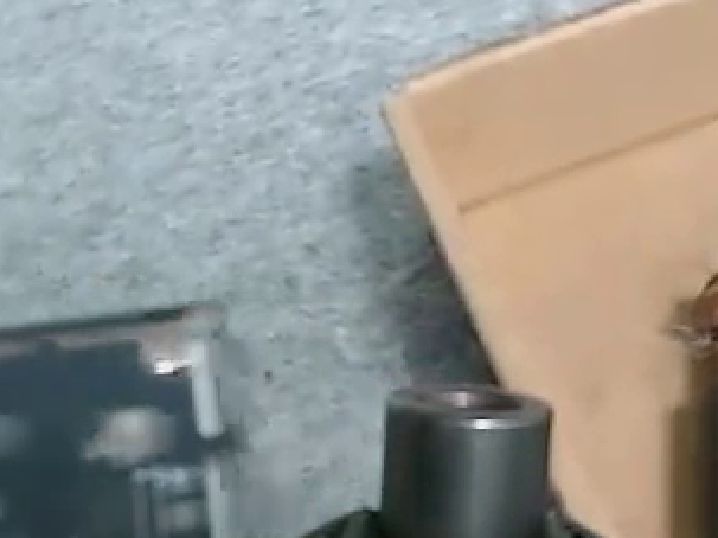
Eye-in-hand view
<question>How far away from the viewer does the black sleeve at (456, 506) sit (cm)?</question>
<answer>approx. 11.8 cm</answer>
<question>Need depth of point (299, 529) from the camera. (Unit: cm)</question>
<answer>approx. 21.5 cm</answer>
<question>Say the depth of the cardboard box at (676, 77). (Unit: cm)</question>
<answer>approx. 25.5 cm</answer>
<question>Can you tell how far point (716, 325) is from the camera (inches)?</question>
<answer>approx. 8.2 in</answer>
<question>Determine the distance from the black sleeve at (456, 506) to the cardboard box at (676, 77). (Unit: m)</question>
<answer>approx. 0.168 m</answer>
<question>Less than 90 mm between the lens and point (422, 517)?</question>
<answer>no</answer>
